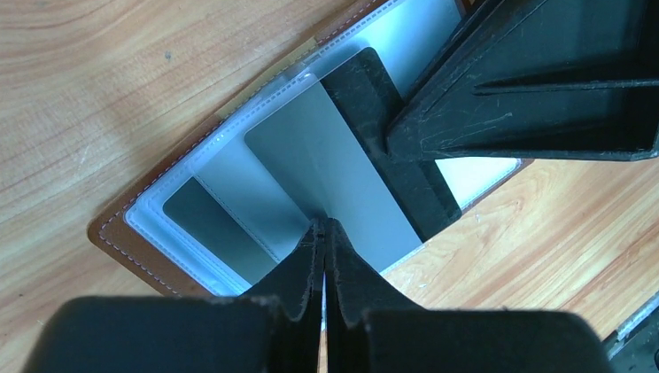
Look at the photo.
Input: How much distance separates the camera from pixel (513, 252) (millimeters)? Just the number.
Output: 220
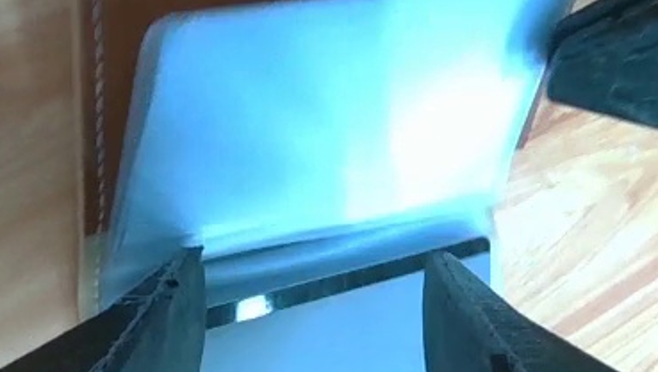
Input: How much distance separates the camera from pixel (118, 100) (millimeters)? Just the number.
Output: 134
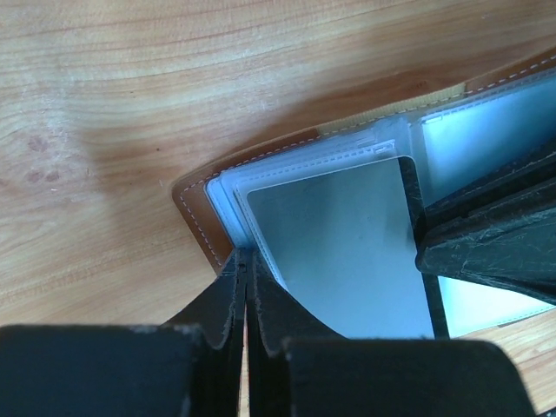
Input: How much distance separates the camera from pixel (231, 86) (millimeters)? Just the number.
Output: 128
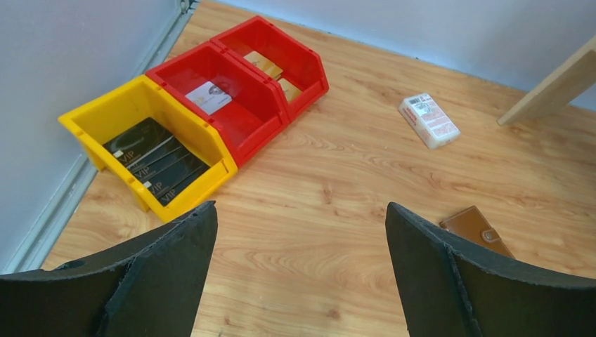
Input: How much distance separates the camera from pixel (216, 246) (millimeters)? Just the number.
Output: 394
